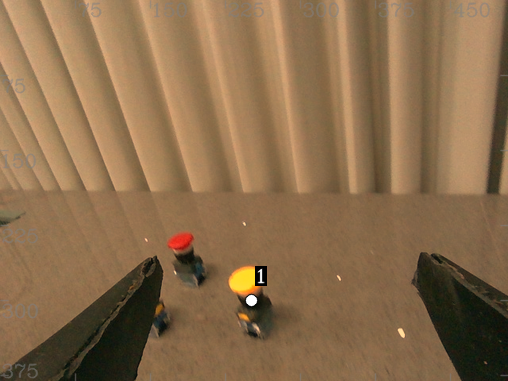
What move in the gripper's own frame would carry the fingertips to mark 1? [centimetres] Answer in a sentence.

Expressed in the hand's own frame, the displacement to mark 1 is 1.1 centimetres to the left, 20.0 centimetres down and 16.2 centimetres forward.

